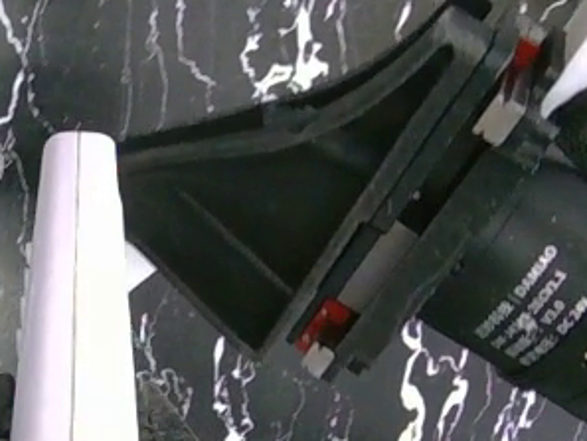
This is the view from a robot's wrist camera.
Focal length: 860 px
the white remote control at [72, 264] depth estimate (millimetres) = 134
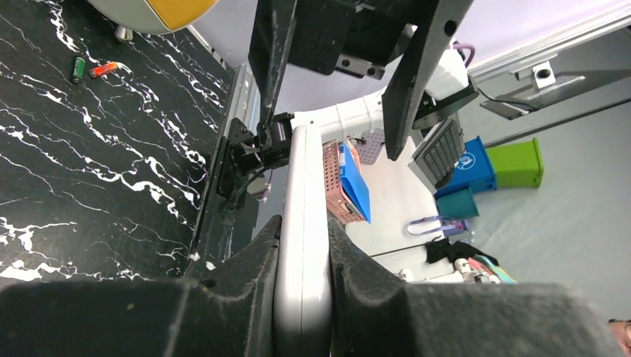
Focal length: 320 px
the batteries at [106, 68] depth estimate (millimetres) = 437
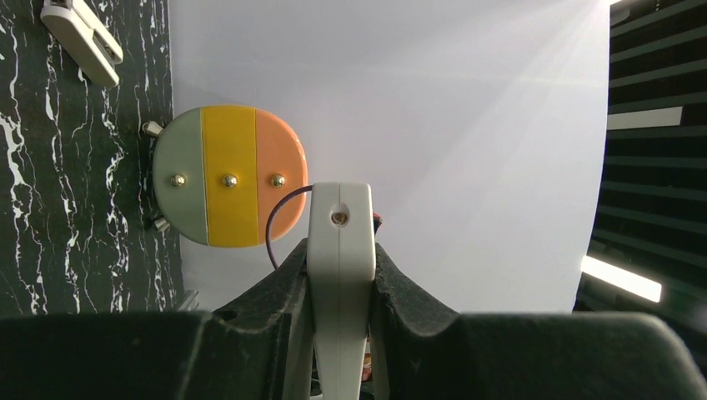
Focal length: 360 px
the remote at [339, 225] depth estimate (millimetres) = 114
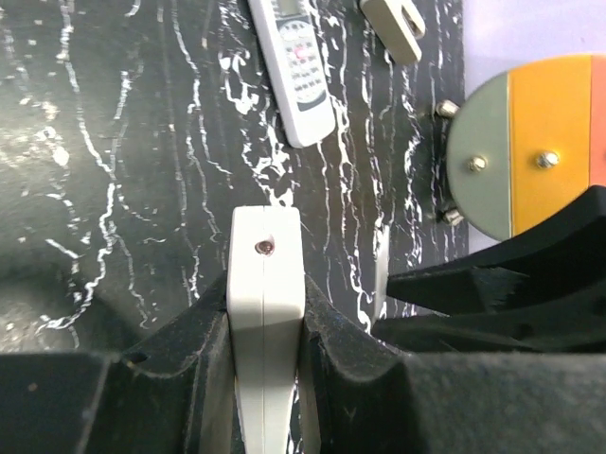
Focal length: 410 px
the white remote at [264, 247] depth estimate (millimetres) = 114
